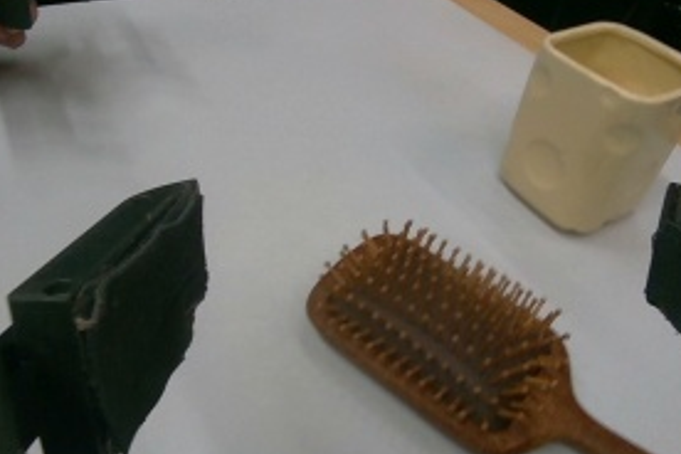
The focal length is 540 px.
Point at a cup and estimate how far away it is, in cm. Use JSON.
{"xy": [600, 127], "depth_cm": 29.7}
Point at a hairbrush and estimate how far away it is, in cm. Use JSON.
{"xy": [442, 339], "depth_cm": 25.1}
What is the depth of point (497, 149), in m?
0.42
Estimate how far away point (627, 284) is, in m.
0.33
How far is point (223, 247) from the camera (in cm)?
31.3
